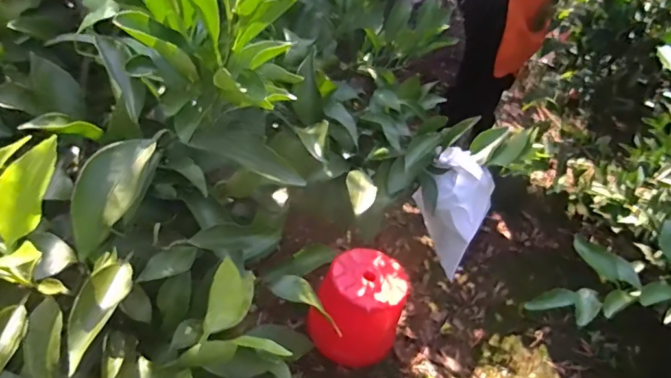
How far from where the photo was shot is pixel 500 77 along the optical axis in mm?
1975

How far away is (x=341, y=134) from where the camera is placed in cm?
59.0

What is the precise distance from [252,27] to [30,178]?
0.475ft

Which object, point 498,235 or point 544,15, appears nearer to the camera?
point 544,15

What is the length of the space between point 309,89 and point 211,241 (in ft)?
0.751

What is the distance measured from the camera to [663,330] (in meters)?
1.494

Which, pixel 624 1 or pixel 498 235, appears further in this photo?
pixel 498 235

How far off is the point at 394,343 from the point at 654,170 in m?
0.911

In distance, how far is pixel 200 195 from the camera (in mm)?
394

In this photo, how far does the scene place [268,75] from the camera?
42.5 centimetres

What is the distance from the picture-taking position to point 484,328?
1671 millimetres

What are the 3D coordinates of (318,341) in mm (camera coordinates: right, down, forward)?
(-52, 483, 1544)

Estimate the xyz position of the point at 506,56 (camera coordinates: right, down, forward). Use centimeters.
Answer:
(66.3, -51.2, 189.6)

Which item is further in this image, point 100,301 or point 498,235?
point 498,235

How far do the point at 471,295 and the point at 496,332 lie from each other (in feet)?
0.572

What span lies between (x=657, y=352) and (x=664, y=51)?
1.030 meters

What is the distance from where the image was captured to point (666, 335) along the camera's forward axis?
1509mm

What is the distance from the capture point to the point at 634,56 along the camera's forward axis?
5.182ft

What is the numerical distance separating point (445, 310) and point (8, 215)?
164.0 cm

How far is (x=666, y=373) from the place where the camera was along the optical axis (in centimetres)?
148.0

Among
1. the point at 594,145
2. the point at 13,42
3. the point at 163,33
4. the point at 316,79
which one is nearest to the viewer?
the point at 163,33

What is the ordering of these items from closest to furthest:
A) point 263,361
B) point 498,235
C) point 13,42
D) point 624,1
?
point 263,361
point 13,42
point 624,1
point 498,235

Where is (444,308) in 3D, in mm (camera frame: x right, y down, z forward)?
(389, 428, 1748)
